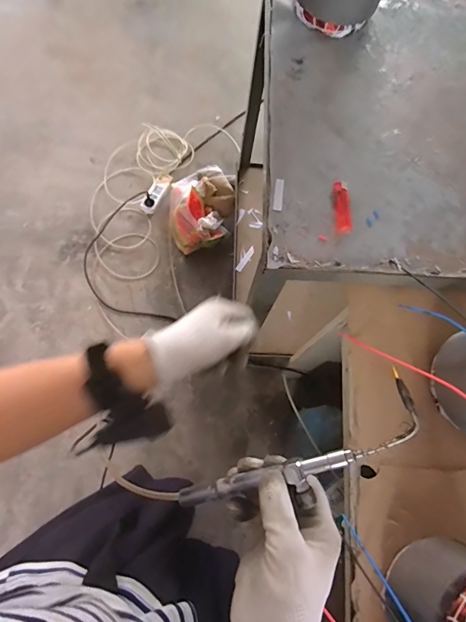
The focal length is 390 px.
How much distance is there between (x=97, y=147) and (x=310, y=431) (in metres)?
1.453

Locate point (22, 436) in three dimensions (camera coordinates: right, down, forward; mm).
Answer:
(-181, 107, 333)

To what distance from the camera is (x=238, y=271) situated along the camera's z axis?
1.259m

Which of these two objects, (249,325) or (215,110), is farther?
(215,110)

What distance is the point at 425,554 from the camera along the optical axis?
1.477 ft

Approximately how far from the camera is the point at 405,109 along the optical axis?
677 mm

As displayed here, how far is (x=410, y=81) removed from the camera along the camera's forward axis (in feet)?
2.318

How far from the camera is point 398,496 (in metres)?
0.527

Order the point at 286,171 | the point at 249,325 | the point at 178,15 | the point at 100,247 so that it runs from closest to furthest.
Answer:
the point at 249,325
the point at 286,171
the point at 100,247
the point at 178,15

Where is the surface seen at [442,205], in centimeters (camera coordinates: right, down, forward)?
(33.5, -16.9, 61.9)

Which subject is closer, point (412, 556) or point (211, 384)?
point (412, 556)

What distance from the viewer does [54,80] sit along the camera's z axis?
5.735 feet

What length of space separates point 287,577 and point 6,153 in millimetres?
1892

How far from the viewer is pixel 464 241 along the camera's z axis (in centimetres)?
60.0

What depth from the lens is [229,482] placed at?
0.299 m

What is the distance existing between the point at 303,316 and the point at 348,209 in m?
0.608

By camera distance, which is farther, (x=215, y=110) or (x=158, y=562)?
(x=215, y=110)

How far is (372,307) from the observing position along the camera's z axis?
0.595 metres

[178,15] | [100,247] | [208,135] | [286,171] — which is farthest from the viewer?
[178,15]

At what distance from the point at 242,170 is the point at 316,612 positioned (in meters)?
1.296

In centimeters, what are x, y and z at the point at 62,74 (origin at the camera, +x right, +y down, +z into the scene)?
(-77.4, -107.2, 175.7)

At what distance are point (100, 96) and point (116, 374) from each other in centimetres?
182.2

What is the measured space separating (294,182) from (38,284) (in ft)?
3.974
